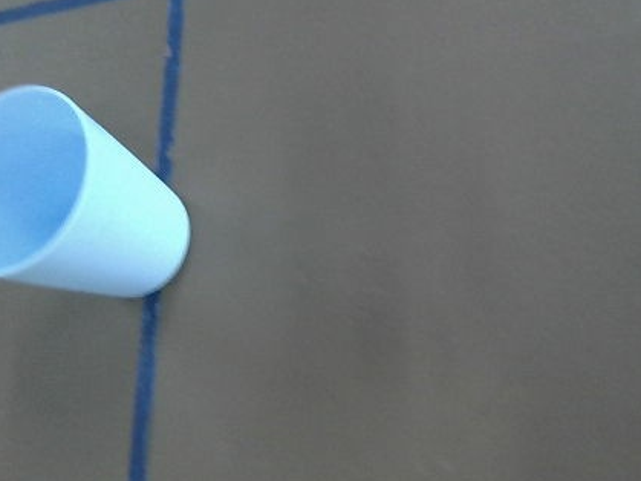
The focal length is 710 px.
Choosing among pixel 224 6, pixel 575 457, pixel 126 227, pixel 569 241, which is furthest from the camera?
pixel 224 6

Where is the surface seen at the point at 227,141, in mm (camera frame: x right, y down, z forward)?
(-47, -50, 370)

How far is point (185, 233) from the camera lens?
1.175 ft

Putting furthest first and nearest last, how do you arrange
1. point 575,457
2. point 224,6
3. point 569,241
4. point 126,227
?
point 224,6
point 126,227
point 569,241
point 575,457

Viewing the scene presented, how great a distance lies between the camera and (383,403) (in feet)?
0.97

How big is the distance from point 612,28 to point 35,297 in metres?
0.32

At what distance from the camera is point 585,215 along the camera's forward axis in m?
0.28

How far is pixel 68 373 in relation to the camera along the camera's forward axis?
36.4 centimetres

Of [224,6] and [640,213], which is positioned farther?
[224,6]

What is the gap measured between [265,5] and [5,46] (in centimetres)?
17.9

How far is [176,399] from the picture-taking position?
33.4 cm

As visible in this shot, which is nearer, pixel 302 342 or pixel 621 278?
pixel 621 278

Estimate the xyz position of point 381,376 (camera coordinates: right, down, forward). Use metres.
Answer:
(0.026, 0.058, 0.299)

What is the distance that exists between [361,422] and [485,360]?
0.192ft

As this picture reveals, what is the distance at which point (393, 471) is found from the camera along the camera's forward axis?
284 millimetres

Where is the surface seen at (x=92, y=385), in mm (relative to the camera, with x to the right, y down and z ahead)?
(-111, 71, 356)

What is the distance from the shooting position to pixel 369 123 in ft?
1.12

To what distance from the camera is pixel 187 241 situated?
0.36 metres

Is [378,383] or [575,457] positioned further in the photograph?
[378,383]

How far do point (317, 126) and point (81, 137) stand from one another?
10.7 centimetres

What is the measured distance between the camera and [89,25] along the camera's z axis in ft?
1.44

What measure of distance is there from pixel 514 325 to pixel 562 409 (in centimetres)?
3.8

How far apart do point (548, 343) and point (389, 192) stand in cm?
10.0
